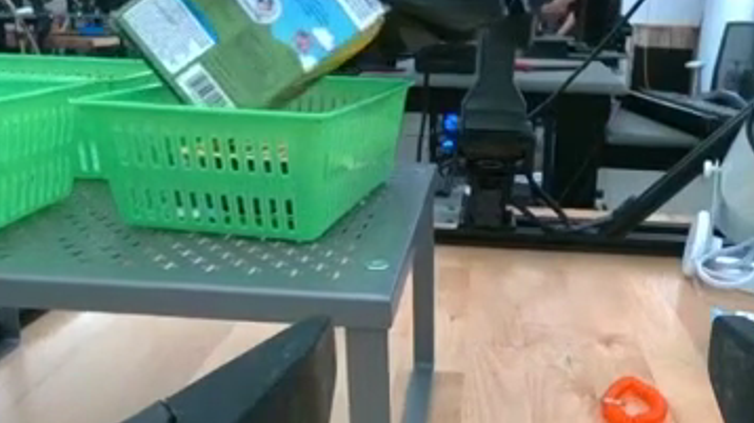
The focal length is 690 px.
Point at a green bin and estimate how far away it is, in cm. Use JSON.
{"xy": [258, 173], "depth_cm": 28.7}
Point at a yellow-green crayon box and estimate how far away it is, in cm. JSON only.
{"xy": [262, 13], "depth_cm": 31.5}
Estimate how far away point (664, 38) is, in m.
4.195
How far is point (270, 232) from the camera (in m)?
0.295
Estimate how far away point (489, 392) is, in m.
0.476
